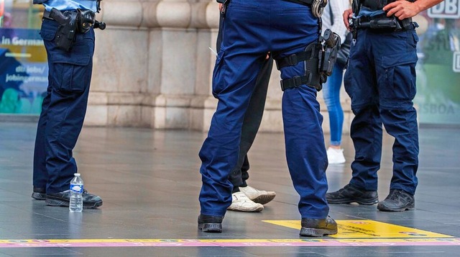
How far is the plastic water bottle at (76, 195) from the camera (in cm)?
656.6
